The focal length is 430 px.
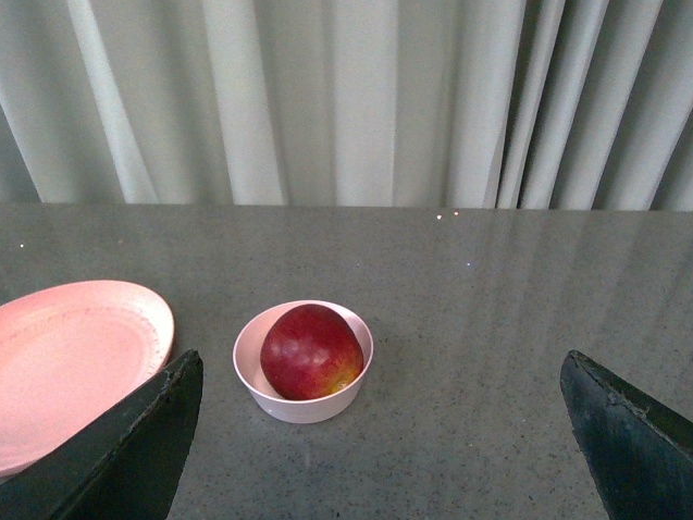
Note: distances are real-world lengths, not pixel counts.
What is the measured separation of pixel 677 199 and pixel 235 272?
27.44 inches

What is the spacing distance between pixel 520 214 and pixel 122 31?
2.120ft

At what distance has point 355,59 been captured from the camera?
0.594 metres

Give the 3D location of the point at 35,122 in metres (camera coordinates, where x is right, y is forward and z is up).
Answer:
(-0.491, 0.679, 0.217)

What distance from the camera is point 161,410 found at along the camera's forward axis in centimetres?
7.9

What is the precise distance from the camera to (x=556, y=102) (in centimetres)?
59.1

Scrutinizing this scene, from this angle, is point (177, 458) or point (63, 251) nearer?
point (177, 458)

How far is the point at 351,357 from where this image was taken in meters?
0.357

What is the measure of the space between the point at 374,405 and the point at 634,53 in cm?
54.9

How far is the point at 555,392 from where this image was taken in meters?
0.392

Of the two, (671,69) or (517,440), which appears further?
(671,69)

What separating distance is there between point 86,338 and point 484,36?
59.3 cm

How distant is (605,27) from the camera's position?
55.0 cm

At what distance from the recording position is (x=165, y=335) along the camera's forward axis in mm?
438

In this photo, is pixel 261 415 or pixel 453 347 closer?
pixel 261 415

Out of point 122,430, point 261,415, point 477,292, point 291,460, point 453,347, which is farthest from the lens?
point 477,292

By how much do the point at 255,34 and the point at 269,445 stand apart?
1.714 feet

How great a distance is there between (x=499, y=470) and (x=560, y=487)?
43 millimetres

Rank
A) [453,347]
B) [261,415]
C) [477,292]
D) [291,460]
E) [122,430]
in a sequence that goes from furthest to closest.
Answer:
[477,292] > [453,347] > [261,415] > [291,460] > [122,430]

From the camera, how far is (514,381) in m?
0.403

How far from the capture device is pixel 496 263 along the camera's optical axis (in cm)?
57.7

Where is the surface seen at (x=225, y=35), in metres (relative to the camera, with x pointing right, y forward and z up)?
(-0.164, 0.588, 0.305)

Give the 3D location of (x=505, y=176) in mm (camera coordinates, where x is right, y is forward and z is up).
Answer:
(245, 667, 128)
